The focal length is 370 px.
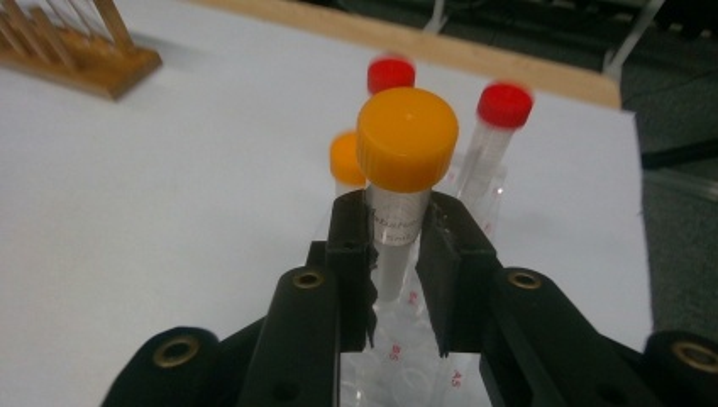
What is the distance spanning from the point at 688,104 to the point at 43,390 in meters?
1.87

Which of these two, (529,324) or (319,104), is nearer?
(529,324)

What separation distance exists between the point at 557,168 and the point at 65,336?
359 millimetres

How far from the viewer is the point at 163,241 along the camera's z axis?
24.8 cm

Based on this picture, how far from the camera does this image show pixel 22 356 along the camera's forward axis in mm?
202

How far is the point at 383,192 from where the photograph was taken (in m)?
0.08

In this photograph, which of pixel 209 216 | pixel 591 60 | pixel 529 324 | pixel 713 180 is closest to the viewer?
pixel 529 324

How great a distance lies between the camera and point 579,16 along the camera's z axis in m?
1.73

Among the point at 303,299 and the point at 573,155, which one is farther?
the point at 573,155

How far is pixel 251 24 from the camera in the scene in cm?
42.3

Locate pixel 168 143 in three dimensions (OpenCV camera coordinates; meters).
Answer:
(-0.157, -0.051, 0.304)

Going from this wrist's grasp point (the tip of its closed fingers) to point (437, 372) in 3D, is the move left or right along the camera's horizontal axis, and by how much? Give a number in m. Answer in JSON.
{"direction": "right", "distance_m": 0.021}

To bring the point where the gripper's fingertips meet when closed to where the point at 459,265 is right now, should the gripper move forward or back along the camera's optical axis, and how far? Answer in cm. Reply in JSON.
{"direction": "back", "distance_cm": 3.9}

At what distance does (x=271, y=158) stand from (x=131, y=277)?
0.13 metres

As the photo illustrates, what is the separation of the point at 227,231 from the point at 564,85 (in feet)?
1.25

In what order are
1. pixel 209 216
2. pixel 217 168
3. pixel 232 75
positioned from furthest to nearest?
pixel 232 75, pixel 217 168, pixel 209 216

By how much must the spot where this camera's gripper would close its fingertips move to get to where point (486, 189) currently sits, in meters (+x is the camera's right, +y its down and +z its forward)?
(0.056, -0.016, 0.072)

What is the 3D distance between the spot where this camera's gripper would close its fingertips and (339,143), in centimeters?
4.2

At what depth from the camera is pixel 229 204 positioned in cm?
26.9

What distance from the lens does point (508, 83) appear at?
0.499ft

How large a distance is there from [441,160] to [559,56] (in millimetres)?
1778

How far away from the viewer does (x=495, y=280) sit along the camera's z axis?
0.233 ft

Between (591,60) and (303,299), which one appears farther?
(591,60)

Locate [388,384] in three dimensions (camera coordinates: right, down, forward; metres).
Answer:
(0.012, 0.067, 0.137)

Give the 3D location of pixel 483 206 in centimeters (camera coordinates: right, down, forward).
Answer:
(6.4, 0.1, 18.7)

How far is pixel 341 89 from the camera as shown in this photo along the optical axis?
0.36 metres

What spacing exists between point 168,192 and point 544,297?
273 millimetres
